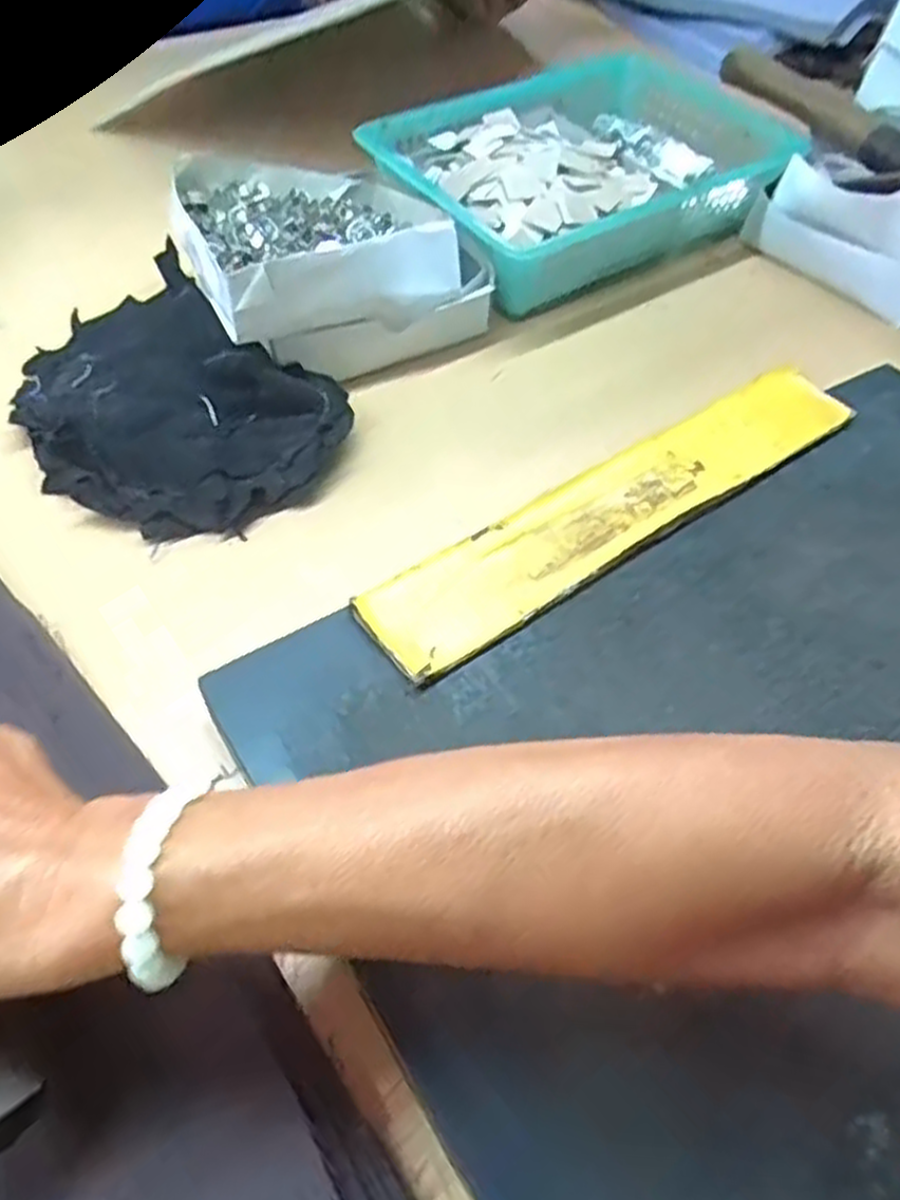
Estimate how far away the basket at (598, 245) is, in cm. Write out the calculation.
Edges: (355, 131), (805, 151)
True size ≈ 29.7 cm
Apparent size = sqrt((805 - 355)^2 + (151 - 131)^2) = 450 px
Focal length ≈ 840 px
Depth = focal length * true size / apparent size = 840 * 29.7 / 450 = 55.4 cm
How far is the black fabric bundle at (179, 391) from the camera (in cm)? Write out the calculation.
Edges: (74, 312), (298, 504)
True size ≈ 15.1 cm
Apparent size = sqrt((298 - 74)^2 + (504 - 312)^2) = 295 px
Depth = focal length * true size / apparent size = 840 * 15.1 / 295 = 43.0 cm
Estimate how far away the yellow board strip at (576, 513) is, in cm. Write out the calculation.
Edges: (380, 648), (831, 399)
True size ≈ 23.0 cm
Apparent size = sqrt((831 - 380)^2 + (648 - 399)^2) = 515 px
Depth = focal length * true size / apparent size = 840 * 23.0 / 515 = 37.5 cm
